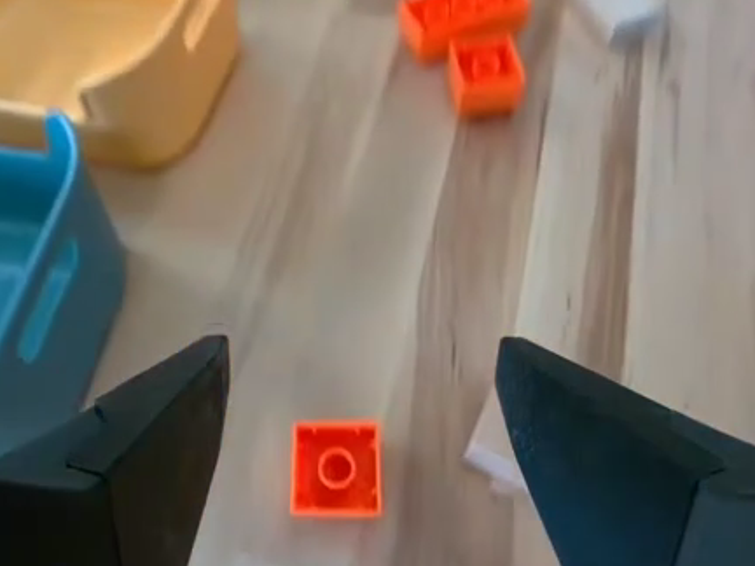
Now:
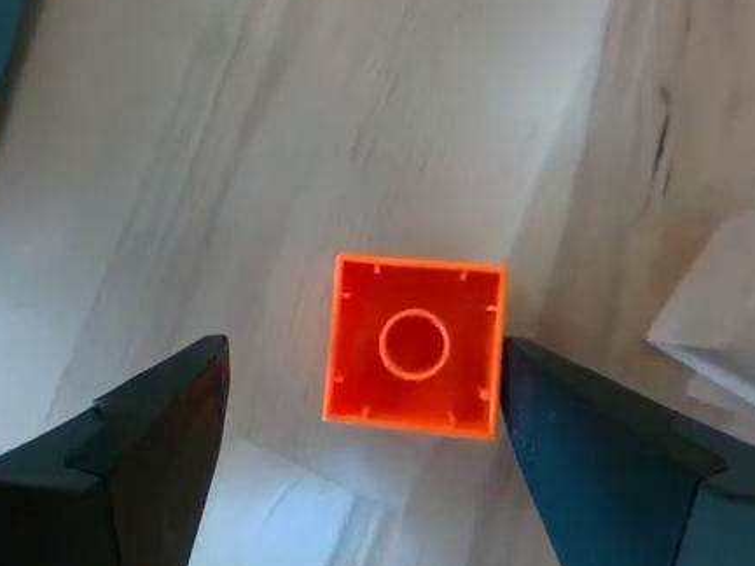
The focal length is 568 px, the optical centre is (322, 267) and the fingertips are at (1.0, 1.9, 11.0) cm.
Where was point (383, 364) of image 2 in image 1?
[321, 481]
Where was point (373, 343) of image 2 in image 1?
[315, 469]
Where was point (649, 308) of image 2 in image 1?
[462, 441]
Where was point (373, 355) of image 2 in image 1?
[315, 476]
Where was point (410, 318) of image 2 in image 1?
[333, 455]
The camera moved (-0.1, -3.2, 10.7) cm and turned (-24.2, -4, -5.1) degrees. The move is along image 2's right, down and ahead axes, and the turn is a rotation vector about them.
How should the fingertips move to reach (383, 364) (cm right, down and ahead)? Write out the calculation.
In image 1: (321, 481)
Lens distortion: small
With the camera's turn undone = (321, 481) rotated by (24.2, 4, 5.1) degrees = (353, 233)
Shift in y = 233 - 364 = -131 px
Pixels from centre = 233 - 267 = -34 px
Depth = (focal length × move down - pixels from centre × move ahead) / shift = (568 × (-3.2) - (-34) × 10.7) / (-131) = (-1817.6 - (-363.8)) / (-131) = -1453.8 / (-131) = 11.1 cm
Right of the camera = (x - centre x) × depth / focal length = (383 - 322) × 11.1 / 568 = 1.2 cm
Down from the camera = (y - centre y) × depth / focal length = (364 - 267) × 11.1 / 568 = 1.9 cm
Offset = (right, down, depth) - fingertips = (1.2, 1.9, 11.1) - (1.0, 1.9, 11.0) = (0.2, 0.0, 0.1) cm
Would closing now pinch that exact spot? yes
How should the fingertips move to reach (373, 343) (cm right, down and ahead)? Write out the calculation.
In image 1: (315, 469)
Lens distortion: small
With the camera's turn undone = (315, 469) rotated by (24.2, 4, 5.1) degrees = (348, 222)
Shift in y = 222 - 343 = -121 px
Pixels from centre = 222 - 267 = -45 px
Depth = (focal length × move down - pixels from centre × move ahead) / shift = (568 × (-3.2) - (-45) × 10.7) / (-121) = (-1817.6 - (-481.5)) / (-121) = -1336.1 / (-121) = 11.0 cm
Right of the camera = (x - centre x) × depth / focal length = (373 - 322) × 11.0 / 568 = 1.0 cm
Down from the camera = (y - centre y) × depth / focal length = (343 - 267) × 11.0 / 568 = 1.5 cm
Offset = (right, down, depth) - fingertips = (1.0, 1.5, 11.0) - (1.0, 1.9, 11.0) = (0.0, -0.4, 0.0) cm
Would closing now pinch that exact spot? yes
